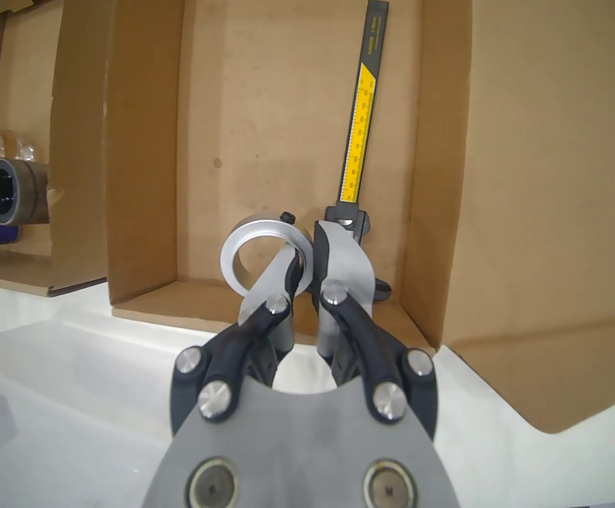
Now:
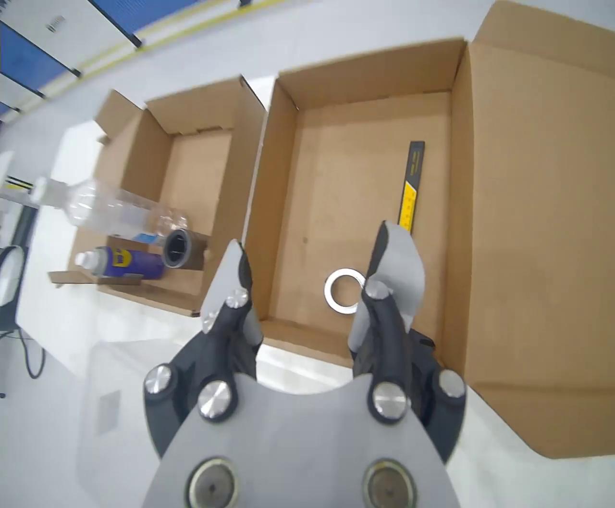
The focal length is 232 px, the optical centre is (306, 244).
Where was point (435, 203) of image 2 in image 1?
[400, 100]
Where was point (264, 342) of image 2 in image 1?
[163, 323]
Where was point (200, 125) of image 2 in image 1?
out of view
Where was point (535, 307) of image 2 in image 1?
[532, 240]
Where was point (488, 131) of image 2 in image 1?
out of view
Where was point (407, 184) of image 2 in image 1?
[363, 67]
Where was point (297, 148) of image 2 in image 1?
[191, 11]
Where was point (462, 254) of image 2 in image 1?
[444, 170]
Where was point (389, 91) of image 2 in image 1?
out of view
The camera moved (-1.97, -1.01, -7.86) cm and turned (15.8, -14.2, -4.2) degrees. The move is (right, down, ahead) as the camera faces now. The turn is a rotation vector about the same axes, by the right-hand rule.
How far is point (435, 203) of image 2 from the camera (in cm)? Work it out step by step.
In image 1: (400, 100)
Lens distortion: small
With the camera's turn undone = (400, 100) rotated by (-15.8, 14.2, 4.2) degrees = (467, 173)
Disparity in x = 467 - 435 = 32 px
Pixels from centre = 467 - 306 = 161 px
Depth = (focal length * move right - pixels from centre * move ahead) / disparity = (232 * (-1.97) - 161 * (-7.86)) / 32 = (-457.04 - (-1265.46)) / 32 = 808.42 / 32 = 25.3 cm
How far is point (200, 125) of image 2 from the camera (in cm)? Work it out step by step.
In image 1: out of view, so can't triangulate
Estimated depth: about 39.0 cm
